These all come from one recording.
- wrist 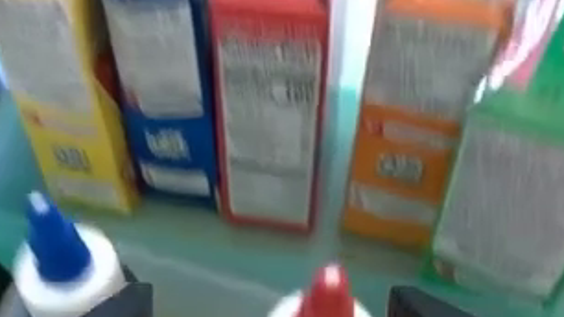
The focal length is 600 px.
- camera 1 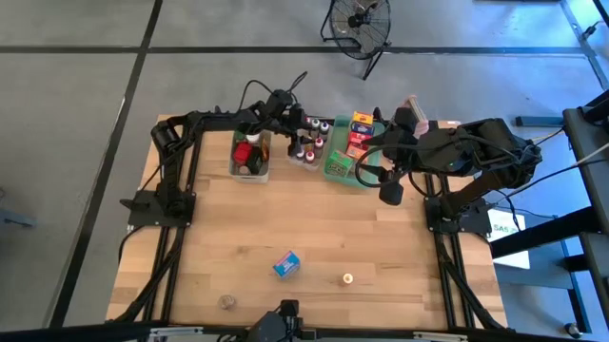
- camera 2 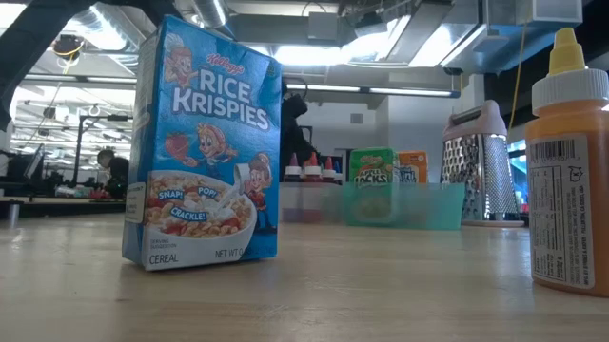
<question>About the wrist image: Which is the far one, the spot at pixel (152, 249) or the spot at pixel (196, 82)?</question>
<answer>spot at pixel (152, 249)</answer>
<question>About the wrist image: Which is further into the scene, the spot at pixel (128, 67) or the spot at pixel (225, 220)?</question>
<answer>spot at pixel (225, 220)</answer>
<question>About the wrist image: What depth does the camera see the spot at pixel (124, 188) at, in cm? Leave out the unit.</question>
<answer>27.0</answer>
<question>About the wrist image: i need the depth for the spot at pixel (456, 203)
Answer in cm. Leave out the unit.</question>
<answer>18.1</answer>
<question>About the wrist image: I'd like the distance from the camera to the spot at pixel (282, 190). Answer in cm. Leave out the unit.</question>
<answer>25.6</answer>
